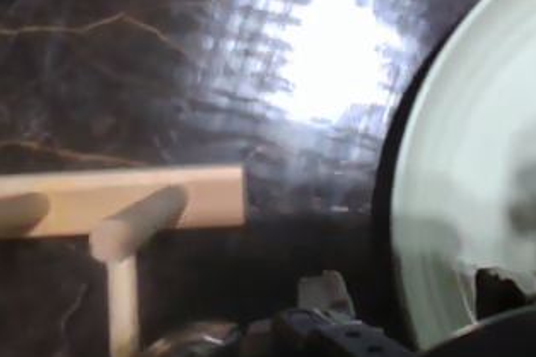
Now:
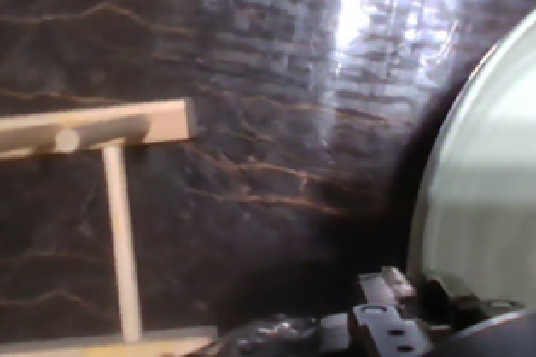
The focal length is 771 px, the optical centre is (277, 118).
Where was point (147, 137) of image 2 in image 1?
[182, 220]
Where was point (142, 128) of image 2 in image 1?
[178, 208]
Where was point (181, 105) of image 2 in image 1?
[236, 174]
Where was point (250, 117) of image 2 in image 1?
[325, 194]
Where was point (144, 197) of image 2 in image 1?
[159, 308]
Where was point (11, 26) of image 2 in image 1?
out of view
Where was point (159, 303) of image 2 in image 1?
out of view
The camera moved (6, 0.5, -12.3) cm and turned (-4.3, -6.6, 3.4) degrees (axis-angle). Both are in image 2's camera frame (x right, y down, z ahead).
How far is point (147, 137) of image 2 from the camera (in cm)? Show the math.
In image 1: (182, 220)
Lens distortion: small
With the camera's turn undone = (182, 220) rotated by (4.3, 6.6, -3.4) degrees = (276, 164)
Parallax in x = 276 − 147 = 129 px
Pixels from centre = 276 − 277 = -1 px
Depth = (focal length × move right − pixels from centre × move ahead) / parallax = (771 × 6 − (-1) × (-12.3)) / 129 = (4626 − 12.3) / 129 = 4613.7 / 129 = 35.8 cm
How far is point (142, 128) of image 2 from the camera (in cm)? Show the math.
In image 1: (178, 208)
Lens distortion: small
With the camera's turn undone = (178, 208) rotated by (4.3, 6.6, -3.4) degrees = (271, 152)
Parallax in x = 271 − 142 = 129 px
Pixels from centre = 271 − 277 = -6 px
Depth = (focal length × move right − pixels from centre × move ahead) / parallax = (771 × 6 − (-6) × (-12.3)) / 129 = (4626 − 73.8) / 129 = 4552.2 / 129 = 35.3 cm
